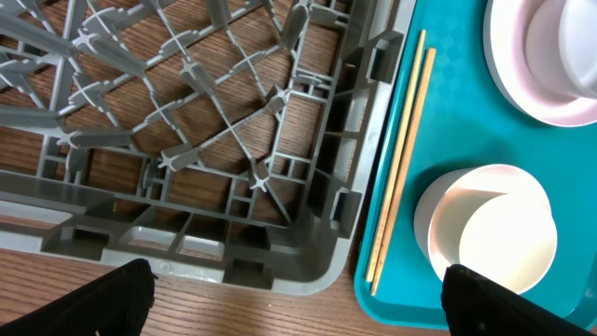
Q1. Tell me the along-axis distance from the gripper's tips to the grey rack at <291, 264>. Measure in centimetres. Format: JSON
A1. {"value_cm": 8.2}

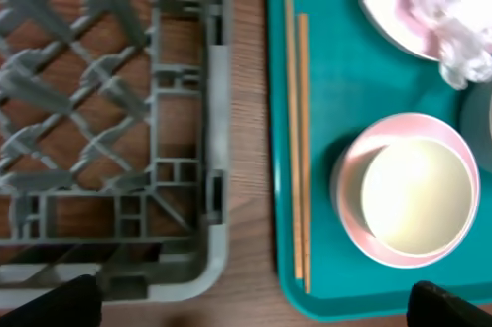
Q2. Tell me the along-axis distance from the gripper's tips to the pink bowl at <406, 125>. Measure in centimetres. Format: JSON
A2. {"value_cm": 16.3}

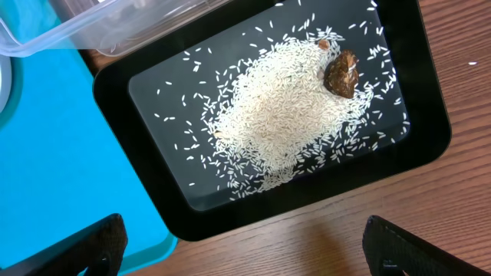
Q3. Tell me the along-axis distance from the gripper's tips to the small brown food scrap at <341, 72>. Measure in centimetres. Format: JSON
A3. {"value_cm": 13.5}

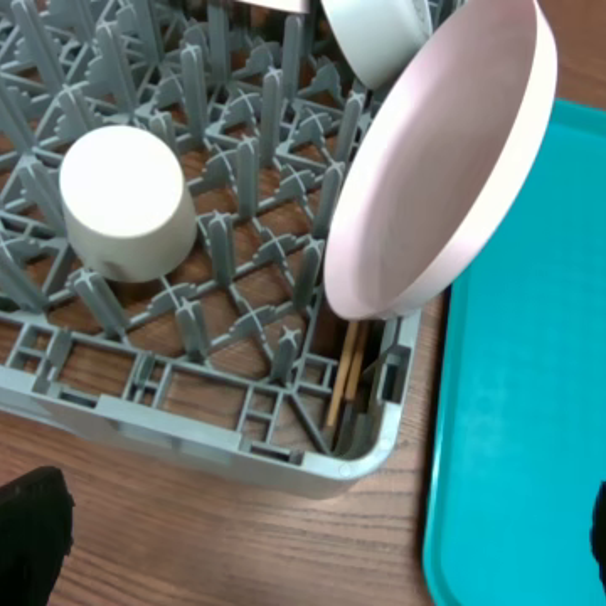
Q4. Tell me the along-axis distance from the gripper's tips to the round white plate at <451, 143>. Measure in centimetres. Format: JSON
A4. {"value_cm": 24.3}

